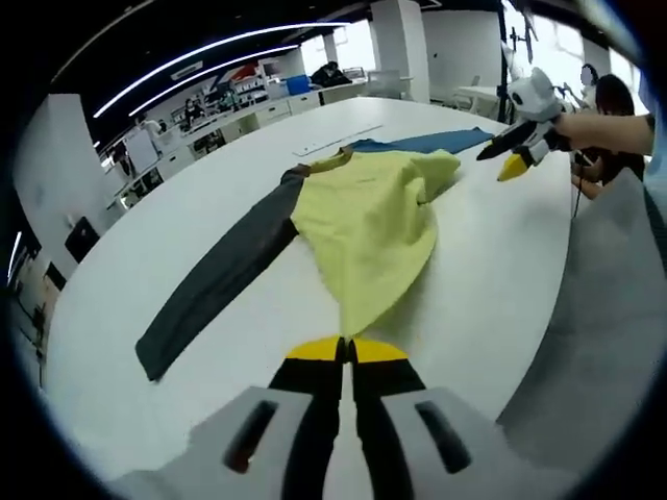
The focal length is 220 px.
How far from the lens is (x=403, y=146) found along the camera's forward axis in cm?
45.6

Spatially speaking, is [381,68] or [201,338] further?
[381,68]

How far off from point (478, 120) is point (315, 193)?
0.721 metres

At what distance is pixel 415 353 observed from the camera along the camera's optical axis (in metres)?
0.164

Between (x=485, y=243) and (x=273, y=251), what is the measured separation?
0.271 metres

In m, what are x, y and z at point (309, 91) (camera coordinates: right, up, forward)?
(-0.403, 1.797, 2.097)

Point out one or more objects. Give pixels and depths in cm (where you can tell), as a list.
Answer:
- white table (156, 260): 31.8 cm
- garment (365, 224)

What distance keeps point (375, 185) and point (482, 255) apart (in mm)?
192

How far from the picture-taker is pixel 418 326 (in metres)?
0.181

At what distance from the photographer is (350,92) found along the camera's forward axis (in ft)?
8.042

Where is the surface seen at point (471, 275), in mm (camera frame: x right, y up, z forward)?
(137, -33, 205)

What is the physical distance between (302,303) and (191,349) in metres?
0.152

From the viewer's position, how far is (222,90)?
3673mm

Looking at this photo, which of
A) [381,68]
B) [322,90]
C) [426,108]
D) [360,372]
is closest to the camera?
[360,372]

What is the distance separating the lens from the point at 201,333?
0.668ft

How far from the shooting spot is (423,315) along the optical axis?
0.188 m

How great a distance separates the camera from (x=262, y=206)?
0.357 m

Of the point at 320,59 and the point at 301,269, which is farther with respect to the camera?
the point at 320,59
